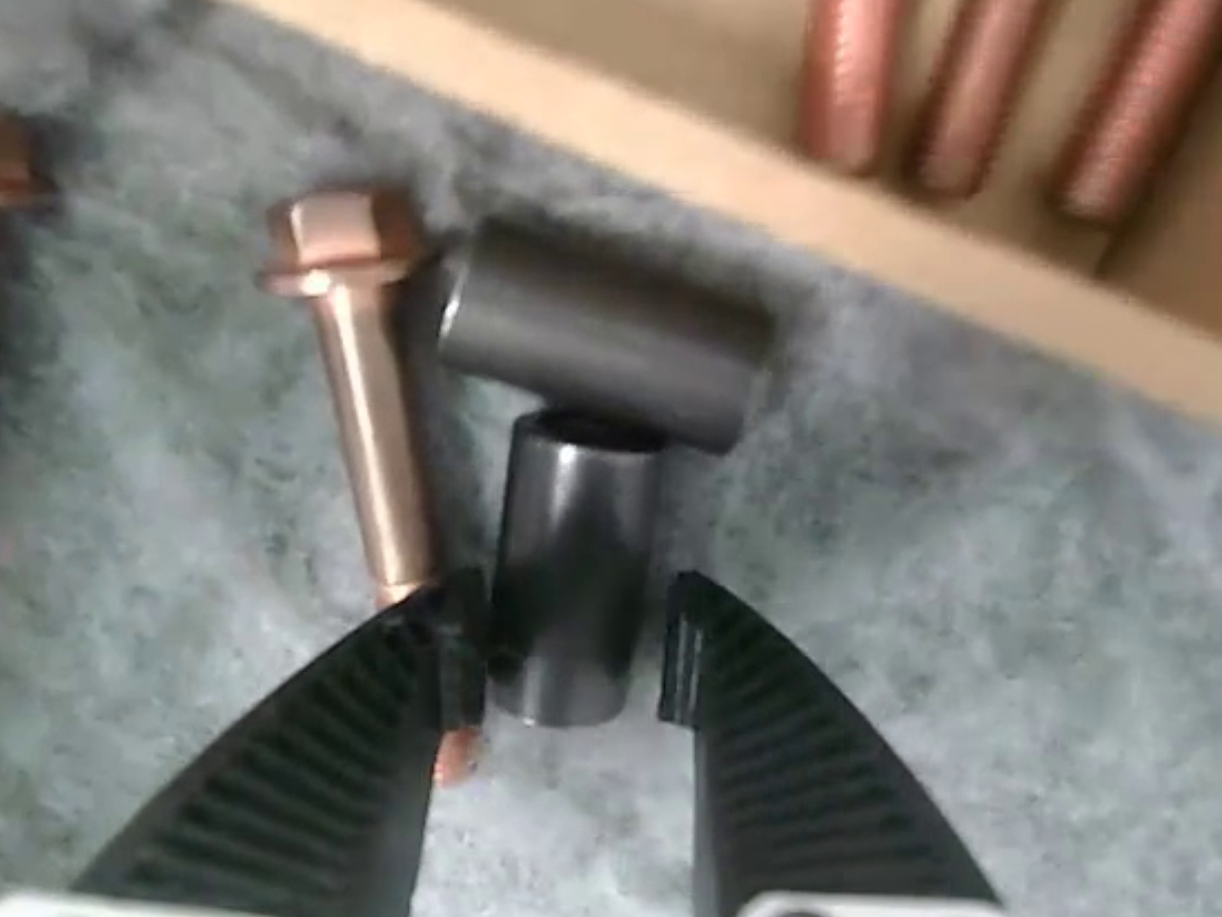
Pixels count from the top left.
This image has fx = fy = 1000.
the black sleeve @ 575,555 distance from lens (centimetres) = 10.9
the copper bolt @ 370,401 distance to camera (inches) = 4.4
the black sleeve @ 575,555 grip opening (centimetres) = 1.7
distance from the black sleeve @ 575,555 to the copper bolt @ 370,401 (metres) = 0.028
